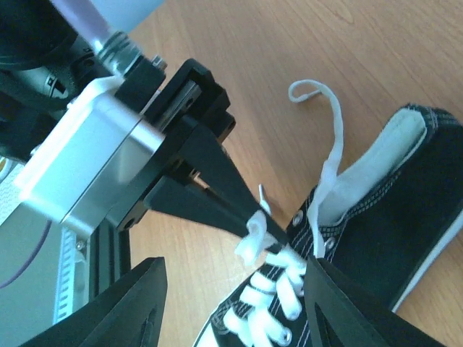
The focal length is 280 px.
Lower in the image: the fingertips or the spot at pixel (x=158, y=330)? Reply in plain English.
In the image, the spot at pixel (x=158, y=330) appears lower than the fingertips.
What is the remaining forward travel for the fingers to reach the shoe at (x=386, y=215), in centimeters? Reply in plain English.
The shoe at (x=386, y=215) lies ahead of the gripper tips, along the gripper axis, by 7.5 cm.
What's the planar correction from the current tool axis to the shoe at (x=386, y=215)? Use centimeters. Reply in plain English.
To line the gripper up with the shoe at (x=386, y=215) in its own frame, it should move 9.2 cm right and 2.6 cm down.
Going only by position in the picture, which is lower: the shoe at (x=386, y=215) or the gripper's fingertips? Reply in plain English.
In the picture, the gripper's fingertips appear lower than the shoe at (x=386, y=215).
